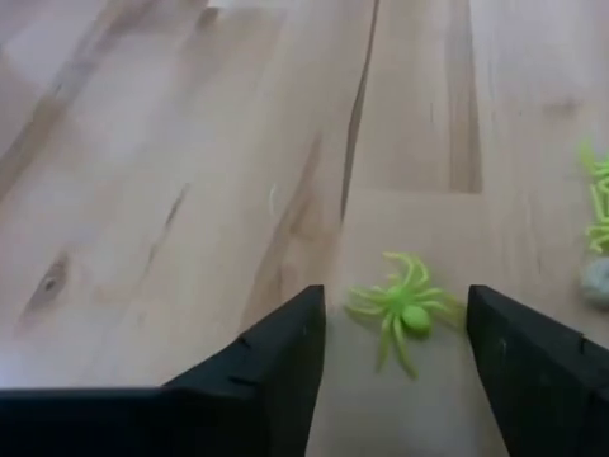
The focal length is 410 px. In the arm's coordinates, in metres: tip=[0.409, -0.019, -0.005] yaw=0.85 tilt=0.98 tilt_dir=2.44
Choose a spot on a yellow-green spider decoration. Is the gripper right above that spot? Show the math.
Yellow-green spider decoration: pixel (399, 309)
Spot straight below the gripper: (399, 307)
Offset right in the image ≈ 0.000 m
Offset up in the image ≈ 0.000 m
Image right, in the arm's axes = (cos(yaw), sin(yaw)) = (cos(0.85), sin(0.85)) = (0.660, 0.751)
Image up, in the arm's axes = (-sin(yaw), cos(yaw)) = (-0.751, 0.660)
Move = offset right * image right + offset up * image up = 0.000 * (0.660, 0.751) + 0.000 * (-0.751, 0.660) = (0.000, 0.000) m
New position = tip + move = (0.409, -0.019) + (0.000, 0.000) = (0.409, -0.019) m
Length of the move = sqrt(0.000^2 + 0.000^2) = 0.000 m
Lined up (within 0.02 m)? 0.000 < 0.02, so yes
